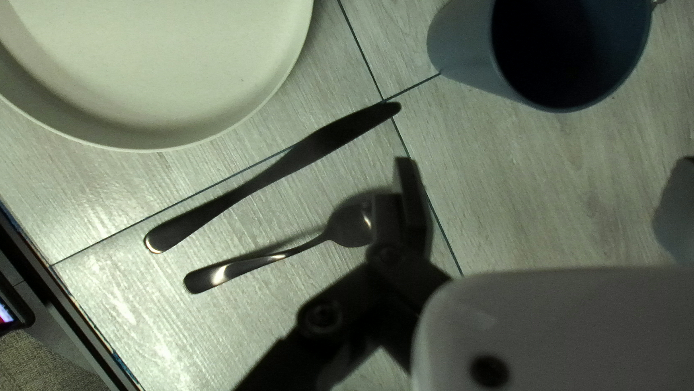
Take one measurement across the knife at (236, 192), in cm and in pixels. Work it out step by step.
Actual span ≈ 23.8 cm
Edges: (146, 246), (390, 102)
Span in pixels = √((390 - 146)² + (246 - 102)²) = 283 px
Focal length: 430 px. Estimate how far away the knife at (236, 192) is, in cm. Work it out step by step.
Depth = focal length · actual span / span in pixels = 430 · 23.8 / 283 = 36.2 cm
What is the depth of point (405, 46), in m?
0.353
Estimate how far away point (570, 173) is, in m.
0.403
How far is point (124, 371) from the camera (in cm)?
38.5
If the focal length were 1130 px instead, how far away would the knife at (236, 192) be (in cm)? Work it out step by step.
Depth = focal length · actual span / span in pixels = 1130 · 23.8 / 283 = 95.0 cm
